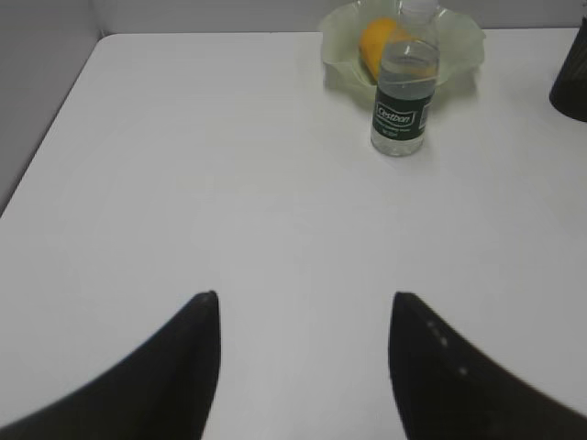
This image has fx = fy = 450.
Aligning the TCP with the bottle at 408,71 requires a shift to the right.
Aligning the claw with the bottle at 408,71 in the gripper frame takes 104 millimetres to the right and 36 millimetres up.
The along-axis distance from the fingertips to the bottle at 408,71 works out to 345 millimetres.
